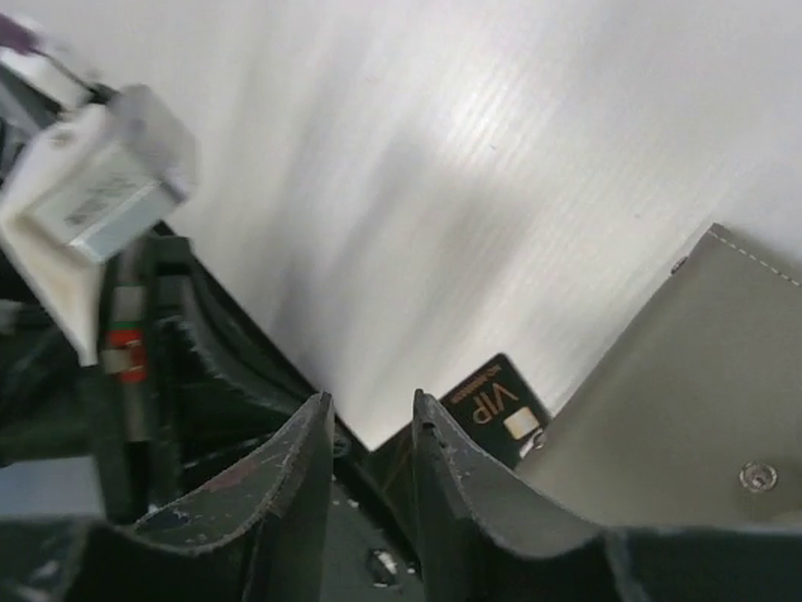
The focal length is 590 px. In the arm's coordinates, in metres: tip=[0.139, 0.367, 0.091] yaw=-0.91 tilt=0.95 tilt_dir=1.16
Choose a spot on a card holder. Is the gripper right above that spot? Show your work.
Card holder: pixel (702, 397)
Where the gripper would land: (502, 367)
Gap right in the image ~ 0.069 m
Gap up in the image ~ -0.001 m
Image right, in the arm's axes = (cos(yaw), sin(yaw)) = (cos(-0.91), sin(-0.91)) = (0.614, -0.790)
Image up, in the arm's axes = (-sin(yaw), cos(yaw)) = (0.790, 0.614)
Move = gap right * image right + gap up * image up = 0.069 * (0.614, -0.790) + (-0.001) * (0.790, 0.614) = (0.042, -0.055) m
New position = tip + move = (0.139, 0.367) + (0.042, -0.055) = (0.181, 0.312) m
Distance to move = sqrt(0.042**2 + (-0.055)**2) = 0.069 m
Lined up (within 0.02 m)? 0.069 >= 0.02, so no
